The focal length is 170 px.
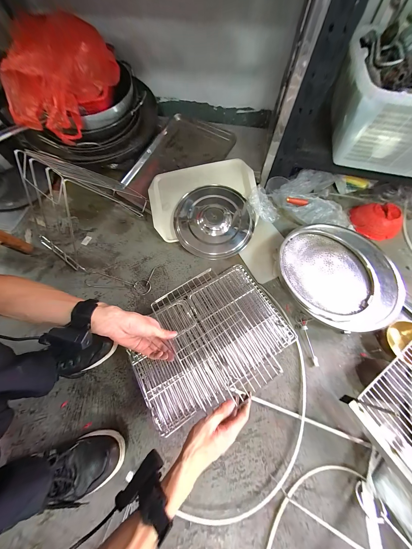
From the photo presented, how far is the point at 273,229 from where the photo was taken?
0.692 meters

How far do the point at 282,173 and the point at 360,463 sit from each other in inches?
35.31

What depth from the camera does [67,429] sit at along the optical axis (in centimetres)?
44.2

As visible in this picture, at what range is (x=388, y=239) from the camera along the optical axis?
2.284 ft

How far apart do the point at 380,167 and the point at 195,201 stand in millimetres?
626

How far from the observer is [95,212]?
2.495 feet

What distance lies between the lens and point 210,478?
404mm

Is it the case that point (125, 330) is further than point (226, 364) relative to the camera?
No

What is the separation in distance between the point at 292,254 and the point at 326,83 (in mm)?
483

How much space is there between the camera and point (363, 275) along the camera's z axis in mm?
578

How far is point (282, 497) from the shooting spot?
386mm

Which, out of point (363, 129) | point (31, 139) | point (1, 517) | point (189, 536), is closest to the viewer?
point (1, 517)

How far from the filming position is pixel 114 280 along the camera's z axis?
0.610m

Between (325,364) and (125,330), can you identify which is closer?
(125,330)

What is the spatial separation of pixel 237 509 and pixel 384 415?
16.25 inches

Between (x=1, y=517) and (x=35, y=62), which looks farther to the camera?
(x=35, y=62)

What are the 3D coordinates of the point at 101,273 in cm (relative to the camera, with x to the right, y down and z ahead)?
(-37.1, -0.2, 61.9)

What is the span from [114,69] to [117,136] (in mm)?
195

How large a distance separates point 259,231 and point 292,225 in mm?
145

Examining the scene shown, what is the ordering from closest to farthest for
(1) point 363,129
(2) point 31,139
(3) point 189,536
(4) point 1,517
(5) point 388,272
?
(4) point 1,517 → (3) point 189,536 → (1) point 363,129 → (5) point 388,272 → (2) point 31,139

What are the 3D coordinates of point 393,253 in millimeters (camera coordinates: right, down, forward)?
(727, -83, 674)

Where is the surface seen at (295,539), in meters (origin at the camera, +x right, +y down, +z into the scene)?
(0.191, 0.564, 0.370)

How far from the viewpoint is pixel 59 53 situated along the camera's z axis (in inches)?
19.86
